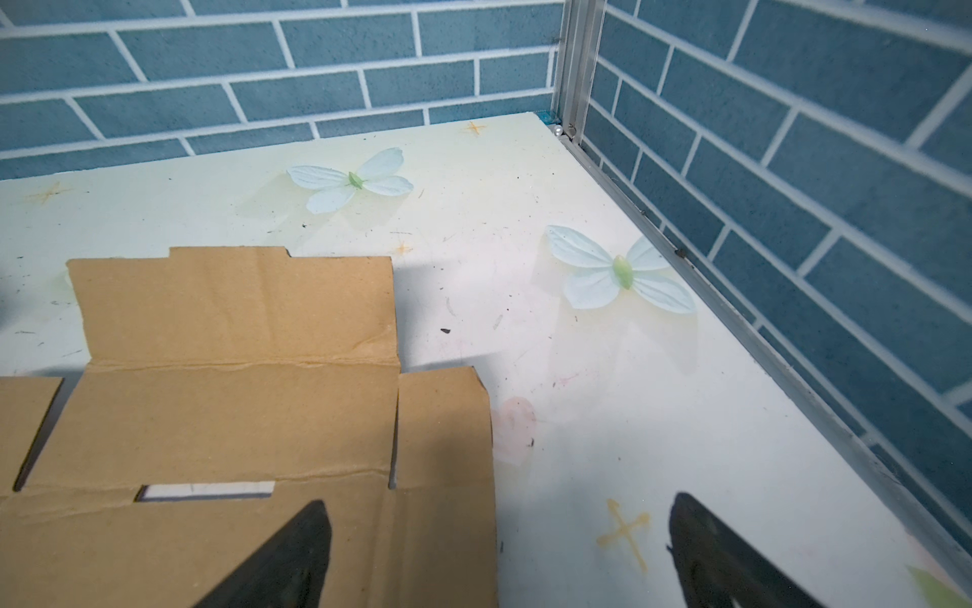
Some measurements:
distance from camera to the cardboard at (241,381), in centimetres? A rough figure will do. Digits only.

19

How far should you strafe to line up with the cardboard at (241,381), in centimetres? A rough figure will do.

14 left

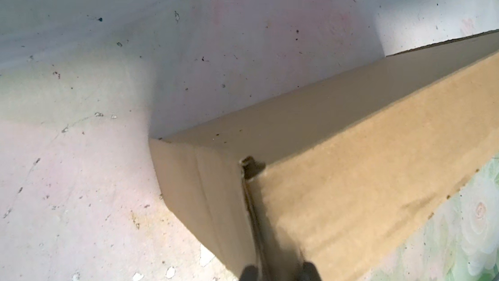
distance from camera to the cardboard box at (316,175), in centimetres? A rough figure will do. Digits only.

10

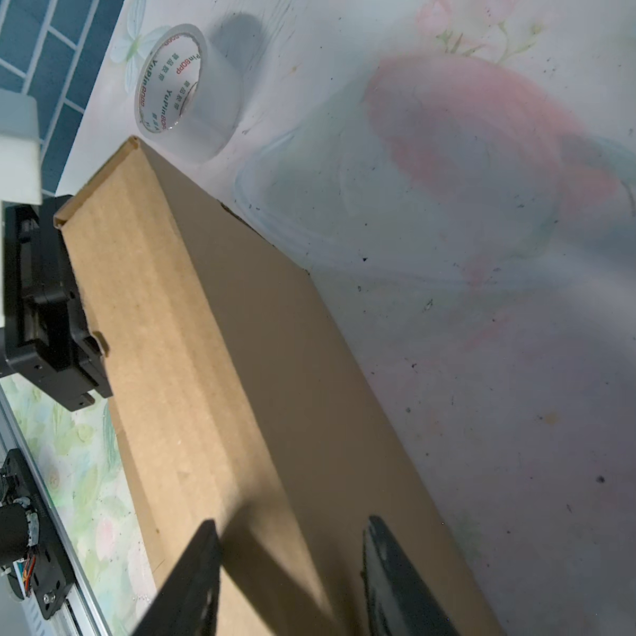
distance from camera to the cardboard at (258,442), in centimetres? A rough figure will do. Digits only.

10

